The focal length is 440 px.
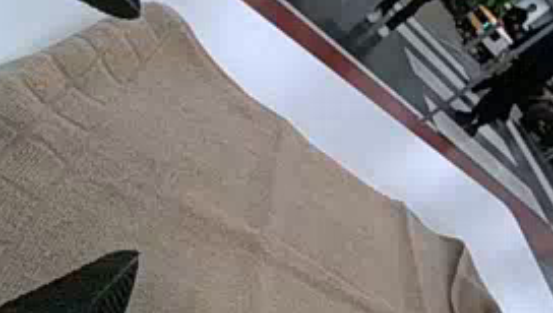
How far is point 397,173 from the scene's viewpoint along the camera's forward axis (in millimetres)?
597

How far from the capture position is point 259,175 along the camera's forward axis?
389 millimetres

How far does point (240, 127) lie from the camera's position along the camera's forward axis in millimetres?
412

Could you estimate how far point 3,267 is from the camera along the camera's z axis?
8.67 inches

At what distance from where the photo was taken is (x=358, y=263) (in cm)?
41.2

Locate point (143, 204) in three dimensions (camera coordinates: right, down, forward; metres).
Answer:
(-0.084, 0.030, 0.292)

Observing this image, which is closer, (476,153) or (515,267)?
(515,267)

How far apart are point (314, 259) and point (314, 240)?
1.9 cm

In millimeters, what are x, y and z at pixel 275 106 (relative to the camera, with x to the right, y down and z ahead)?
(0, -54, 478)

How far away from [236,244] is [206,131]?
10.4 centimetres

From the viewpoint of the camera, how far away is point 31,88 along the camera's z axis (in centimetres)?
28.5

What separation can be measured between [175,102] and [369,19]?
179.10 inches

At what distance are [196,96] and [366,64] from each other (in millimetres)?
3368

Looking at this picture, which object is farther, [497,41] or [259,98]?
[497,41]

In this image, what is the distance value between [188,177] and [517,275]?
61.2 cm

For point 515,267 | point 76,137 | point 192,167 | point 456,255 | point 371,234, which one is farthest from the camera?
point 515,267

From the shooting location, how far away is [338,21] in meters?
3.734

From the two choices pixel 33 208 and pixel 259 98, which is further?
pixel 259 98

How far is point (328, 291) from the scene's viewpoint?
0.362 meters

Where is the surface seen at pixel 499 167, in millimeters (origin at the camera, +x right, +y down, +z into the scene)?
(2446, 126, 4634)

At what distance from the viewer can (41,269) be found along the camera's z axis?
0.755 ft

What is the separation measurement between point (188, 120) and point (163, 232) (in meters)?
0.109

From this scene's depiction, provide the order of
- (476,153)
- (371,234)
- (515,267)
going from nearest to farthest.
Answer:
1. (371,234)
2. (515,267)
3. (476,153)
